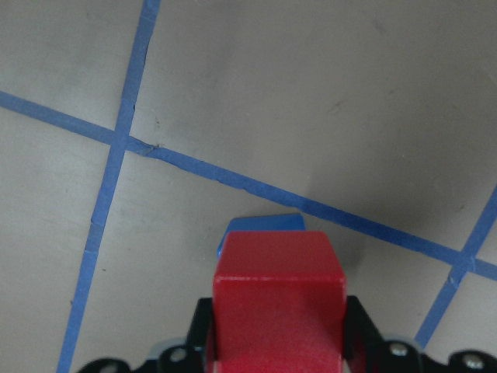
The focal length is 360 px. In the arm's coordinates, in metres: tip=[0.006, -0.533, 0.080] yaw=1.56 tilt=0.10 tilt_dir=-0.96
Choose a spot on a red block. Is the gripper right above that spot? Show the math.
Red block: pixel (280, 295)
Going straight down, the gripper lands at: (276, 316)
Offset right in the picture ~ 0.002 m
Offset up in the picture ~ 0.020 m
Picture right, in the arm's axes = (cos(yaw), sin(yaw)) = (cos(1.56), sin(1.56)) = (0.011, 1.000)
Picture up, in the arm's axes = (-sin(yaw), cos(yaw)) = (-1.000, 0.011)
Move = offset right * picture right + offset up * picture up = 0.002 * (0.011, 1.000) + 0.020 * (-1.000, 0.011) = (-0.020, 0.002) m
New position = tip + move = (0.006, -0.533) + (-0.020, 0.002) = (-0.014, -0.531) m
Distance to move = sqrt((-0.020)**2 + 0.002**2) = 0.02010 m
Lined up (within 0.02 m)? 0.02010 >= 0.02, so no
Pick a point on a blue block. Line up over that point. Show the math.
Blue block: pixel (290, 221)
Going straight down, the gripper lands at: (276, 316)
Offset right in the picture ~ 0.009 m
Offset up in the picture ~ 0.024 m
Picture right, in the arm's axes = (cos(yaw), sin(yaw)) = (cos(1.56), sin(1.56)) = (0.011, 1.000)
Picture up, in the arm's axes = (-sin(yaw), cos(yaw)) = (-1.000, 0.011)
Move = offset right * picture right + offset up * picture up = 0.009 * (0.011, 1.000) + 0.024 * (-1.000, 0.011) = (-0.024, 0.009) m
New position = tip + move = (0.006, -0.533) + (-0.024, 0.009) = (-0.018, -0.524) m
Distance to move = sqrt((-0.024)**2 + 0.009**2) = 0.026 m
Lined up before the move (within 0.02 m)? 0.026 >= 0.02, so no
